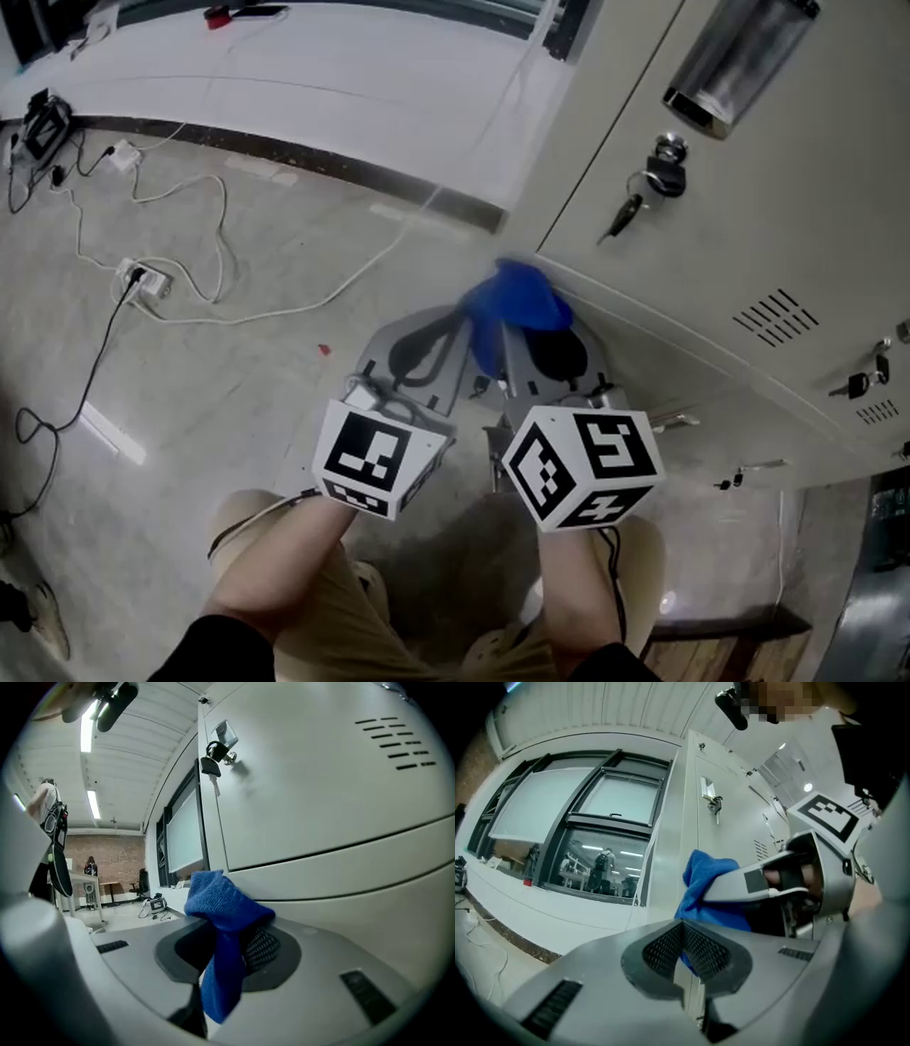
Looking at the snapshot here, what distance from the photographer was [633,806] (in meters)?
1.02

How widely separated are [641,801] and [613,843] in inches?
23.23

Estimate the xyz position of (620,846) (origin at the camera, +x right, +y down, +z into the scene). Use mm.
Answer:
(-557, -177, 889)

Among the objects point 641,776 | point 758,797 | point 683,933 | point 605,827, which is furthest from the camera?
point 641,776

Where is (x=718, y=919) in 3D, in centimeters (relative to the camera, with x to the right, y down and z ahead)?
(3.8, 5.7, 10.1)

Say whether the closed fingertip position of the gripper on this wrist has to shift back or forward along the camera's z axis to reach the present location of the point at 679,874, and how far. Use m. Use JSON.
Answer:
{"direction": "forward", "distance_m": 0.037}

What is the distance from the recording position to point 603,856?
2.667 ft

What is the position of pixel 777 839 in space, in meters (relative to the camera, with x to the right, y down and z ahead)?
(0.384, -0.104, 0.340)

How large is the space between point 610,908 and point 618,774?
1573mm

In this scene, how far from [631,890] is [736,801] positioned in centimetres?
87.8

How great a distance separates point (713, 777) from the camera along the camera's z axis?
0.919ft

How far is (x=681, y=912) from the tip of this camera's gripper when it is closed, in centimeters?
1.4

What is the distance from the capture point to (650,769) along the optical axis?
4.506 feet

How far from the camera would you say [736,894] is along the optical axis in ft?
0.28

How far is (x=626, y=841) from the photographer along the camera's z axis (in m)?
0.92

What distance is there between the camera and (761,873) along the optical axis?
0.07 meters

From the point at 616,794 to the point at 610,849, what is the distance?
2.342 ft

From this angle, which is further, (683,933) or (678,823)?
(678,823)

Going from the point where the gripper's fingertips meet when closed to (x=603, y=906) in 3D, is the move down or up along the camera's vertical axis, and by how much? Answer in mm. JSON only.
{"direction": "down", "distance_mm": 223}

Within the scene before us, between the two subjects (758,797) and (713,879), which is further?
(758,797)

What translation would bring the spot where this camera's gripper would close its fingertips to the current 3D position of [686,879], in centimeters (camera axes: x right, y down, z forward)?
(-0.1, -3.5, 2.5)

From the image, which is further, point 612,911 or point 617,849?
point 617,849

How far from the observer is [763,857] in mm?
249

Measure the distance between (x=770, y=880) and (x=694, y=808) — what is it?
184 mm

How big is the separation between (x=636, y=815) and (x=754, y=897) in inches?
46.62

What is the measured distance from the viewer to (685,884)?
0.470ft

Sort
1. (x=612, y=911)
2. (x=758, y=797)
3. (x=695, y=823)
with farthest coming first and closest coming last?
(x=612, y=911), (x=758, y=797), (x=695, y=823)
